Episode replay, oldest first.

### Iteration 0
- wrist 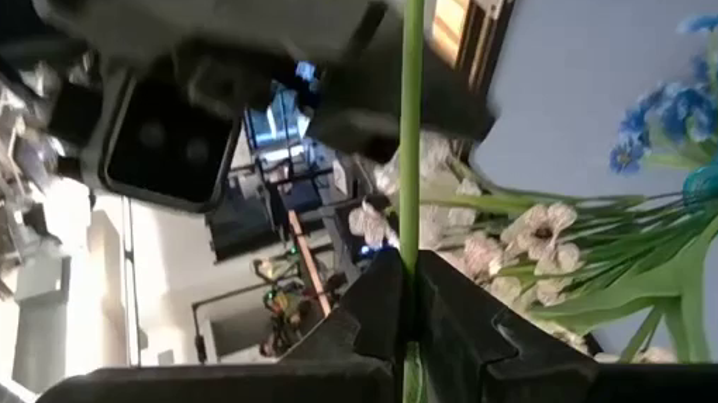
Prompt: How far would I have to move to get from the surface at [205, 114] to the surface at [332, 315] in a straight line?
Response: 11.0 cm.

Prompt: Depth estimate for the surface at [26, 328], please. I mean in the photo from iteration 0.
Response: 348.5 cm.

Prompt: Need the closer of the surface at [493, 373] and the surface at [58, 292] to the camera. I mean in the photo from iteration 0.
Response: The surface at [493, 373].


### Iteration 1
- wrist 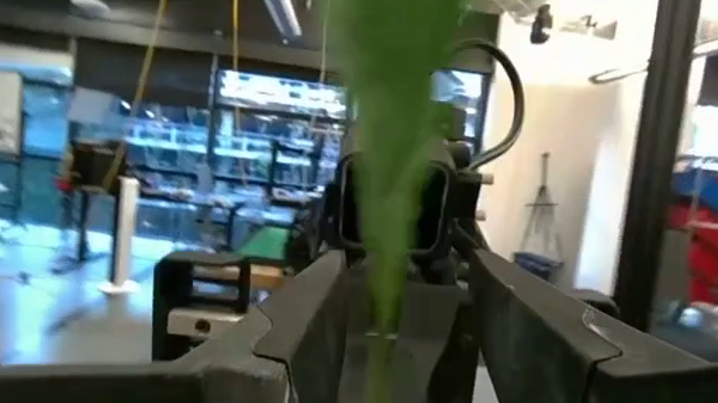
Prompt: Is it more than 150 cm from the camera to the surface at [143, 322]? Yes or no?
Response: Yes.

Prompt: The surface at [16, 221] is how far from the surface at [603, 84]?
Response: 587.2 cm.

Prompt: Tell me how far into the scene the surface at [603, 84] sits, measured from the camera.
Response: 449.1 cm.

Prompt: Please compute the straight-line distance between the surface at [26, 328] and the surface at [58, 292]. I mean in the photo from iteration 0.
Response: 31.9 cm.


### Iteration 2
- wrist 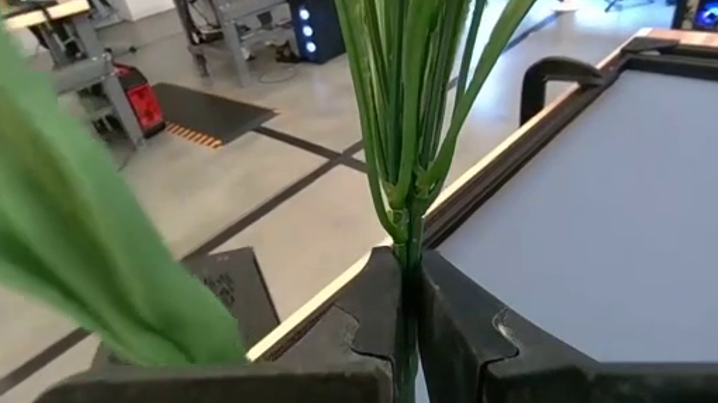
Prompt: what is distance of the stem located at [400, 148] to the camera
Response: 9.6 cm.

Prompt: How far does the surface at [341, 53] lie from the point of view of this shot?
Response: 346.4 cm.

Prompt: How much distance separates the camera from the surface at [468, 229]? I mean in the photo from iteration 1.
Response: 20.0 cm.


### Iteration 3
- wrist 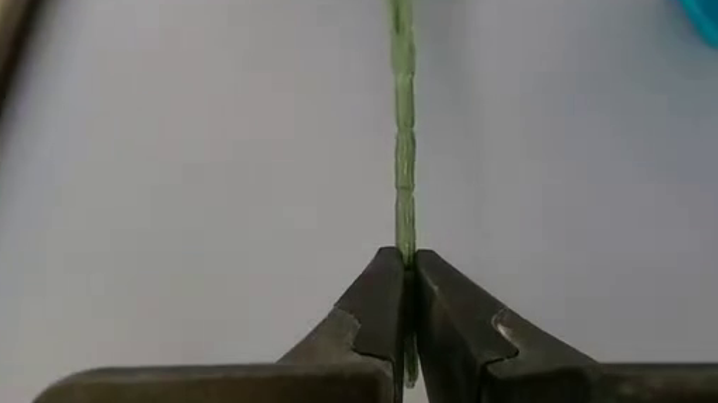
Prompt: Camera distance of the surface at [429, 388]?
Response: 8.9 cm.


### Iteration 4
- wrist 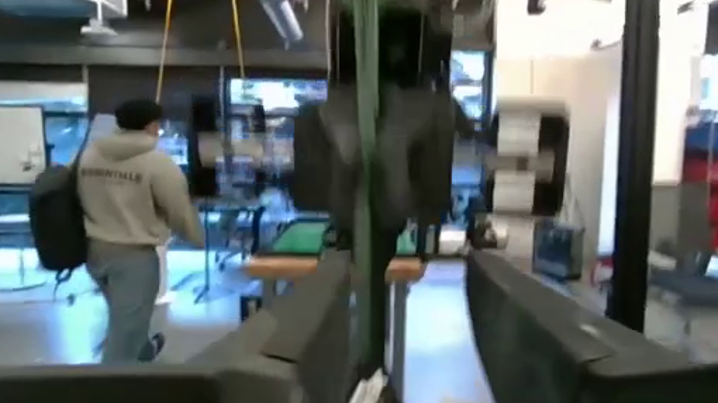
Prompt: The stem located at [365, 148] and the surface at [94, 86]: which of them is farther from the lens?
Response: The surface at [94, 86].

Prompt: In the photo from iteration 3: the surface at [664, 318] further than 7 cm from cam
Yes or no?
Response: Yes.

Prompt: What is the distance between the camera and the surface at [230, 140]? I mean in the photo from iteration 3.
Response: 23.6 cm.

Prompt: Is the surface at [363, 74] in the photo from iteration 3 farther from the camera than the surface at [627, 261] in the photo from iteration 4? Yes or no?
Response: No.

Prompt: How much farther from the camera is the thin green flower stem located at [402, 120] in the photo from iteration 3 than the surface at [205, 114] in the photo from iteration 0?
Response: 5.5 cm.

